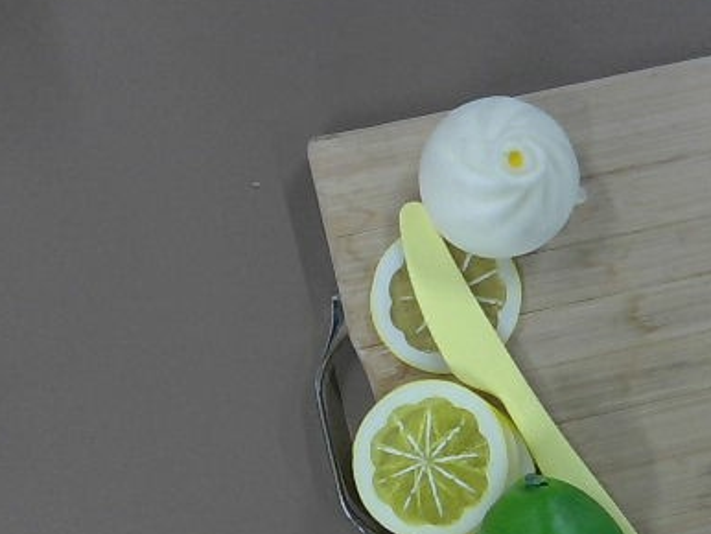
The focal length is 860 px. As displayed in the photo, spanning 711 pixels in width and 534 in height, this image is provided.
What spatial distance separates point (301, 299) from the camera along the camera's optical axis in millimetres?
344

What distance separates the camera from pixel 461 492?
30.5 cm

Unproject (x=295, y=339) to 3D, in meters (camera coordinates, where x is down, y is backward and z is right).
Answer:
(0.029, -0.342, -0.024)

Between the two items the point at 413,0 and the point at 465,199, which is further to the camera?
the point at 413,0

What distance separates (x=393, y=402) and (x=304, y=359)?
48 mm

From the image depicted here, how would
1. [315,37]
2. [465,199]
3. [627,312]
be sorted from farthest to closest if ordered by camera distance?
[315,37], [627,312], [465,199]

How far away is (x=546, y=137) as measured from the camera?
0.305 m

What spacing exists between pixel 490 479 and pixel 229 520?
0.104m

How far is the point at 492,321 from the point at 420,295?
0.030 m

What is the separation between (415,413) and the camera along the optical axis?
1.012 ft

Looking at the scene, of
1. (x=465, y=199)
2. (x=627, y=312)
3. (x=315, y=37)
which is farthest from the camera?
(x=315, y=37)

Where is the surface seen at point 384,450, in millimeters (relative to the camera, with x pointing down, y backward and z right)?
(66, -306, 10)

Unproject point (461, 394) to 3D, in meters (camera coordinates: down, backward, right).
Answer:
(0.047, -0.310, 0.039)

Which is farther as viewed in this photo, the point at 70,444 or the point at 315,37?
the point at 315,37

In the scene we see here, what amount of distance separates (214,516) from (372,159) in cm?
15.3

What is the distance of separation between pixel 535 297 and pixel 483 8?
124 mm

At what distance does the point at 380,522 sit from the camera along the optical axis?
32.9cm

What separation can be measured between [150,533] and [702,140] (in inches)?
10.54

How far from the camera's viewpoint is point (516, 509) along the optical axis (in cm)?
28.3

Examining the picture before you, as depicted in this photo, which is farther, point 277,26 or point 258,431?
point 277,26

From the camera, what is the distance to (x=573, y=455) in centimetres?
31.6

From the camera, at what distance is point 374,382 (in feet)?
1.073

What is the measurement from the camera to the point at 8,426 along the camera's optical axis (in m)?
0.336
